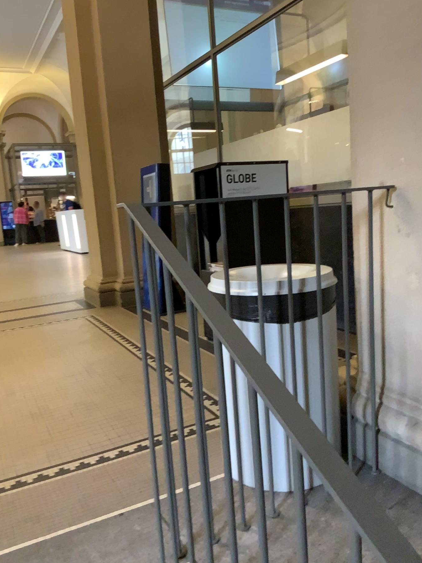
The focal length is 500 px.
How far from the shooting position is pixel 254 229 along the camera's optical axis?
298 centimetres

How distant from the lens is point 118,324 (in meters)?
4.51

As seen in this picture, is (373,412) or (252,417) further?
(373,412)

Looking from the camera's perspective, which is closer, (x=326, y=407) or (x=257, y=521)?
(x=257, y=521)

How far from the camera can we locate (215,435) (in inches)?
82.6

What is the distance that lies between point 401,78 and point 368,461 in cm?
132

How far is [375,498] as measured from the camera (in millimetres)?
1597

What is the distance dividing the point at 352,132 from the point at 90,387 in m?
1.98

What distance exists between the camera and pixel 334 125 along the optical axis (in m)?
3.67

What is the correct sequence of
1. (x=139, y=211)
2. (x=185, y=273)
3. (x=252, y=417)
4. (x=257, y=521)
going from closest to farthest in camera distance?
(x=185, y=273) < (x=257, y=521) < (x=139, y=211) < (x=252, y=417)

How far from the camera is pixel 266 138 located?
4.42 metres

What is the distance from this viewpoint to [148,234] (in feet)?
3.53

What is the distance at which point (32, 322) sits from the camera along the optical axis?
4.74 meters

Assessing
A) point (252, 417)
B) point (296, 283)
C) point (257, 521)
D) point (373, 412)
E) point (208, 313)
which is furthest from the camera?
point (373, 412)

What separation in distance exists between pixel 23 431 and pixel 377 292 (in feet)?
5.59

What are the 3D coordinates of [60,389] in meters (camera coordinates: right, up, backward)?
(-0.86, -0.62, -2.84)

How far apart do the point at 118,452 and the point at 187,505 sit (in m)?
0.80

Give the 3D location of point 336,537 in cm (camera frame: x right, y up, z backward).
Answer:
(37, -76, -147)

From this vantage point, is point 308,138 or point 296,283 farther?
point 308,138

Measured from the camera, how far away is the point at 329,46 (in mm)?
3807

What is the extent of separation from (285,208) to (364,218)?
0.59 meters

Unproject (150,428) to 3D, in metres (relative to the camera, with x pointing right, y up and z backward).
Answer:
(-0.15, -0.36, -1.22)

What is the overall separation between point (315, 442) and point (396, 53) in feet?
4.56
